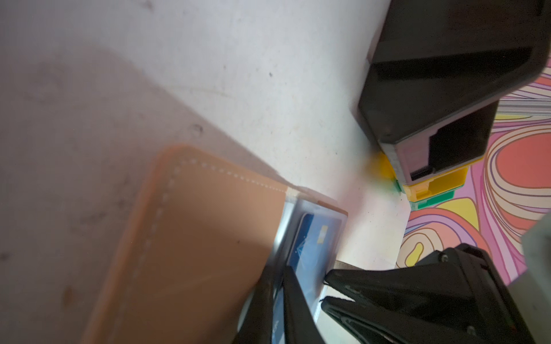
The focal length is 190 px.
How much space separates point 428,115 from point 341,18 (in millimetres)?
65

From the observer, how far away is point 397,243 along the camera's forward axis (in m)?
0.558

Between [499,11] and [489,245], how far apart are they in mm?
790

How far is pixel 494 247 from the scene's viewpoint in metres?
0.585

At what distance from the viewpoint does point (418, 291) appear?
115 millimetres

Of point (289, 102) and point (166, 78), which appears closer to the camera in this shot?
point (166, 78)

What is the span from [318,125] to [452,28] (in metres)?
0.095

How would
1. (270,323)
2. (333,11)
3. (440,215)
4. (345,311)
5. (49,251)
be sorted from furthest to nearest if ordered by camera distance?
(440,215)
(345,311)
(333,11)
(270,323)
(49,251)

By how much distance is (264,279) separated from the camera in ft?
0.267

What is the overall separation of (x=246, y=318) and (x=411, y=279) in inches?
4.36

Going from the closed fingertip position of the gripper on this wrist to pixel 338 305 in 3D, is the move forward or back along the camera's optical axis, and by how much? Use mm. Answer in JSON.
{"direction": "forward", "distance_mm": 20}

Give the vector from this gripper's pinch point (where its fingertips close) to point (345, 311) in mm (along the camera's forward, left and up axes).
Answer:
(17, -40, -26)

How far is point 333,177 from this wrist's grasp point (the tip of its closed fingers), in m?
0.068

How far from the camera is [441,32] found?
11.0 cm

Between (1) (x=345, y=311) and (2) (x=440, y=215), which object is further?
(2) (x=440, y=215)

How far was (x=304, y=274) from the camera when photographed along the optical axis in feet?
0.360

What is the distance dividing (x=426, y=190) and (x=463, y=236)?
0.570 meters

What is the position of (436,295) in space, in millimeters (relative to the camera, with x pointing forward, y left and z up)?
(113, -94, -70)

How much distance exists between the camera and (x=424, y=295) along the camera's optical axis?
0.380 ft

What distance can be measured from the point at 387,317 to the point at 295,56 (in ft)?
0.436

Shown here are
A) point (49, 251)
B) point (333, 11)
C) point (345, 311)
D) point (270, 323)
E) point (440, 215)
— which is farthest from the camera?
point (440, 215)

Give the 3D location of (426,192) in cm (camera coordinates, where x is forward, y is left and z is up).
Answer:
(27.7, -21.6, -3.2)

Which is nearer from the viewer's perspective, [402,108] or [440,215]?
[402,108]

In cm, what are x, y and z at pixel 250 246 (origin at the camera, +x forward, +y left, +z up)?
(7.5, 1.0, -2.8)

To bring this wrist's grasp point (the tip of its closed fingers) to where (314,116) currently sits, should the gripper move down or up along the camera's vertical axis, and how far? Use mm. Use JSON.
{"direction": "up", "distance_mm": 74}

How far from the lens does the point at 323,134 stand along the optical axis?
104 millimetres

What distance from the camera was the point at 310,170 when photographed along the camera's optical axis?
0.339 feet
